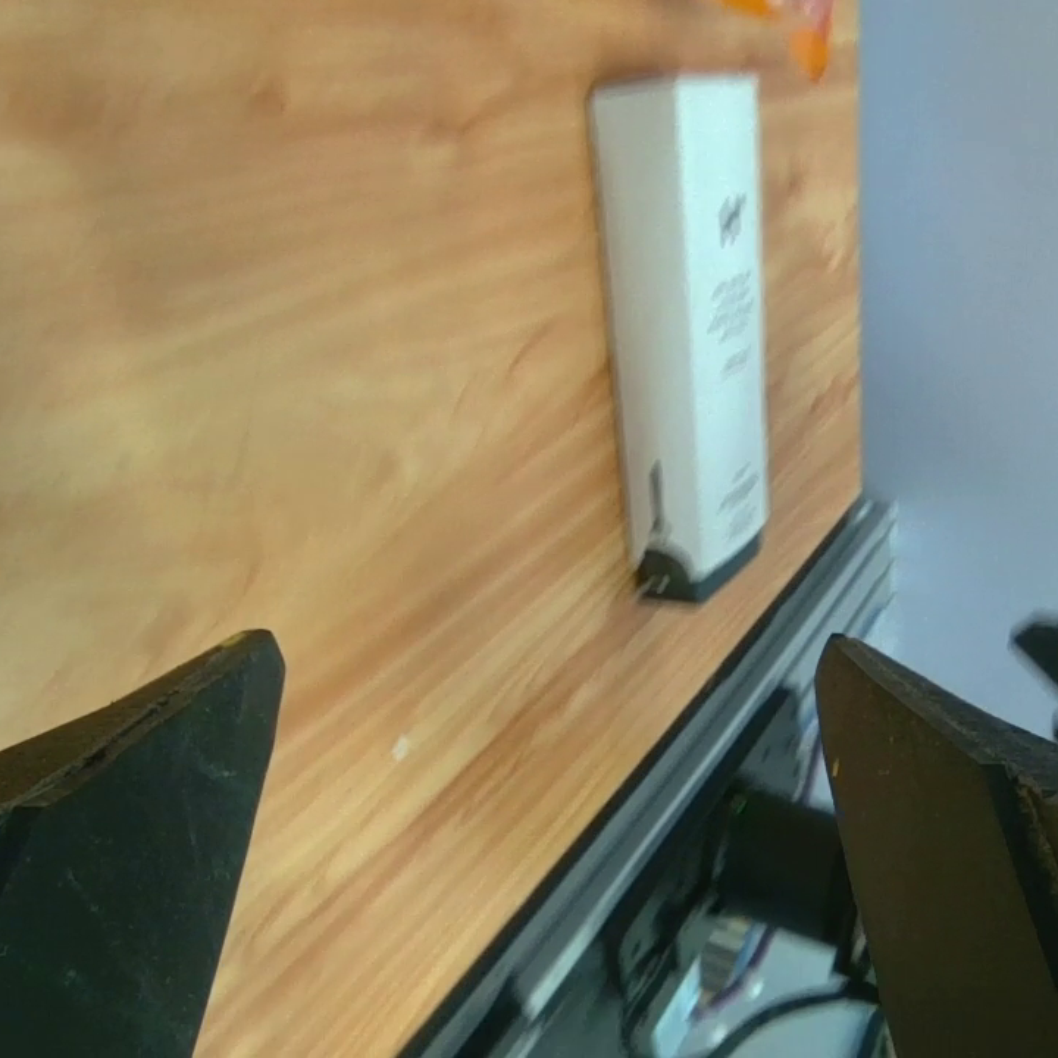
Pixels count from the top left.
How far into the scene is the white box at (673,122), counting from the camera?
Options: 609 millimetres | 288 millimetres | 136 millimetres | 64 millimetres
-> 288 millimetres
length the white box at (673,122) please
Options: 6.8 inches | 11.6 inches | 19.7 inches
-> 6.8 inches
